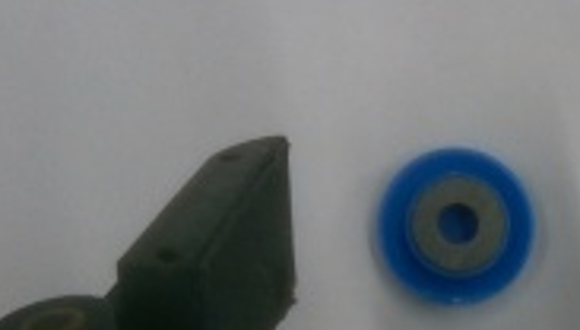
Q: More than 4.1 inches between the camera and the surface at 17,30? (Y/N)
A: Y
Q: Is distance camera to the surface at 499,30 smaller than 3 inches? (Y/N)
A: N
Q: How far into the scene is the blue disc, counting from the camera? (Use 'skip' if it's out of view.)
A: 5.1 inches
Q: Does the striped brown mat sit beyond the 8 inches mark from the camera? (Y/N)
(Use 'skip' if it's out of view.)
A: skip
